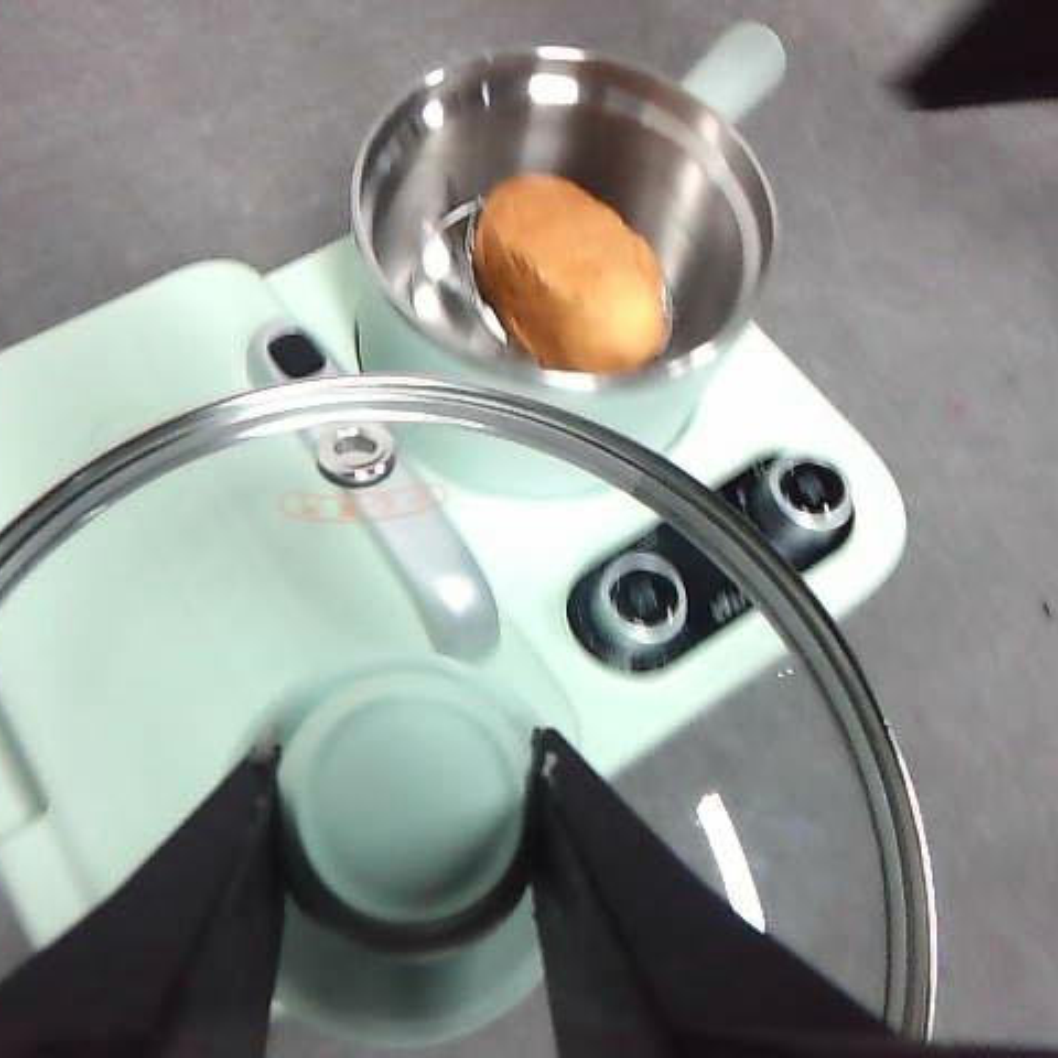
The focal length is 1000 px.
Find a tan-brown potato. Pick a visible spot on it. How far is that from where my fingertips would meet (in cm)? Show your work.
Where the fingertips would meet: pixel (414, 770), depth: about 12.3 cm
Tan-brown potato: pixel (569, 267), depth: about 36.4 cm
Ahead = object depth - fingertip depth = 36.4 - 12.3 = 24.1 cm
Right of the fingertips: about 5.8 cm
Down from the fingertips: about -12.5 cm
Distance = sqrt(ahead^2 + right^2 + down^2) = sqrt(24.1^2 + 5.8^2 + (-12.5)^2) = 27.8 cm
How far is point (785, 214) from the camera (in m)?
0.560
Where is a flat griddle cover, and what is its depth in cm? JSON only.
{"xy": [106, 642], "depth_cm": 34.1}
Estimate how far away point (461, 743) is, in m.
0.110
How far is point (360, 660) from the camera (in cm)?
12.0
